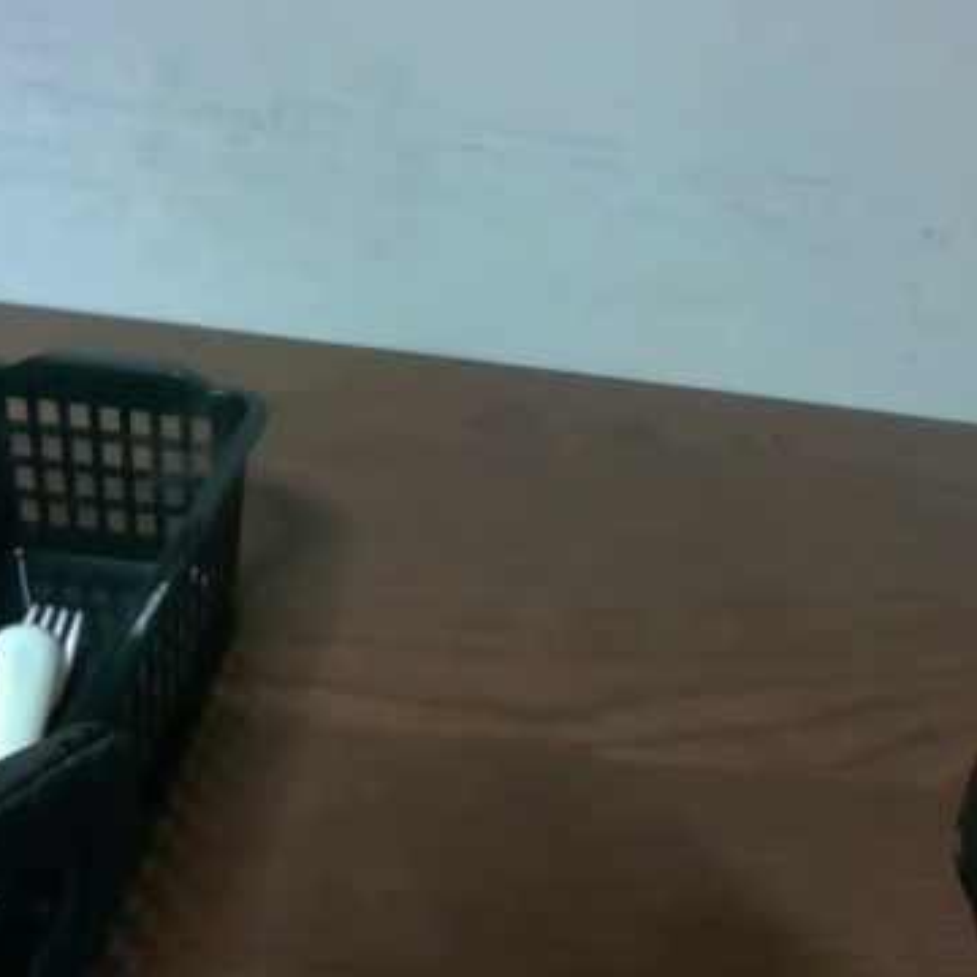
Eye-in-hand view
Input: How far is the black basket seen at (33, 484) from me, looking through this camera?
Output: Approximately 35.7 cm.
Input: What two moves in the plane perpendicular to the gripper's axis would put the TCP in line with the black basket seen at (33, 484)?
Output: 20.8 cm to the left, 7.7 cm down.
